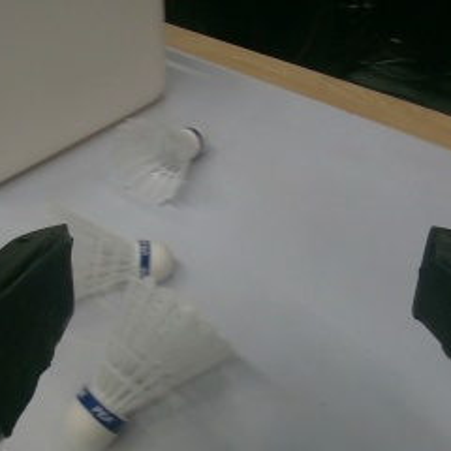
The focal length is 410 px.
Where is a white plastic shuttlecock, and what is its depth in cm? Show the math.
Pixel: (156, 149)
Edges: (149, 200), (162, 124)
Apparent size = sqrt((162 - 149)**2 + (200 - 124)**2) = 77 px
Actual size ~ 6.1 cm
Depth = focal length * actual size / apparent size = 410 * 6.1 / 77 = 32.5 cm
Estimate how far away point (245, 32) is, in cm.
152.7
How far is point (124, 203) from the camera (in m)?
0.311
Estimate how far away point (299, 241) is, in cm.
28.1
